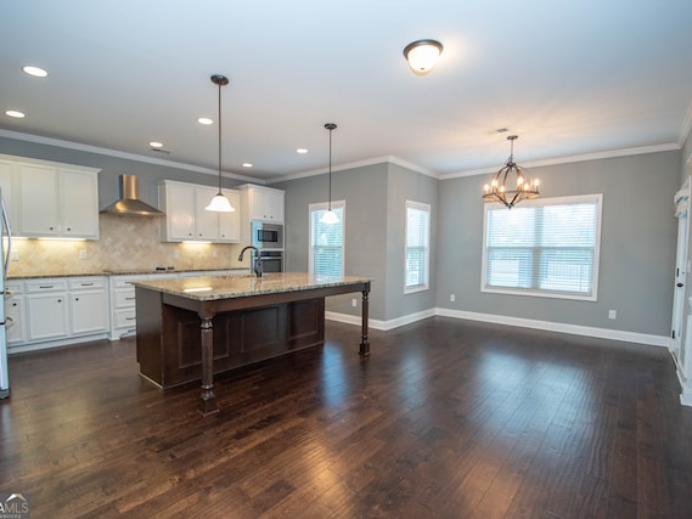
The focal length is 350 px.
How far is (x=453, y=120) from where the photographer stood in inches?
151

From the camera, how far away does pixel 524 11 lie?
2078mm

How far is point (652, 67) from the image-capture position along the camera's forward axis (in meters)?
2.69

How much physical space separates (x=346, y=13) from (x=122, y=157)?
4529mm

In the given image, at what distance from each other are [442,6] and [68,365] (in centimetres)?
464

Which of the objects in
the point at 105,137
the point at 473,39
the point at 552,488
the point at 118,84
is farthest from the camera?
the point at 105,137

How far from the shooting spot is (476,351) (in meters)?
4.36

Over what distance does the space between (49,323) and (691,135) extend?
7553 mm

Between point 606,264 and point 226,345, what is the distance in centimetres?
522

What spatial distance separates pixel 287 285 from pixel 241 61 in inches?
74.5

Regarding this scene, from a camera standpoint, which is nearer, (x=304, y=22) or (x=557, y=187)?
(x=304, y=22)

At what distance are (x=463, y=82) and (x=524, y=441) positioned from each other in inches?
109

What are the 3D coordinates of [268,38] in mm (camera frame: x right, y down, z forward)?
(-522, -1480, 2345)

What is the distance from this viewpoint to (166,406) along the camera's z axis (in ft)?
9.17

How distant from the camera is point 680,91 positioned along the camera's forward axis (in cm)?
310

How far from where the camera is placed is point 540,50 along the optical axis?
248 cm

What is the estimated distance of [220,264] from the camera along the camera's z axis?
6.52m

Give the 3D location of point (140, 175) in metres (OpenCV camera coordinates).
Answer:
(-3.18, -1.30, 5.40)

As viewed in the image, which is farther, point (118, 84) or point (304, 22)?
point (118, 84)

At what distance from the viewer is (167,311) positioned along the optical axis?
10.1 ft

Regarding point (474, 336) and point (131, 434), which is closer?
point (131, 434)

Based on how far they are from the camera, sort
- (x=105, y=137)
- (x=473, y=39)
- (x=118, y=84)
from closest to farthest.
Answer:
(x=473, y=39) → (x=118, y=84) → (x=105, y=137)

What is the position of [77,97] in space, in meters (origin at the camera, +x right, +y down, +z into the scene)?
(-2.52, -1.51, 3.26)
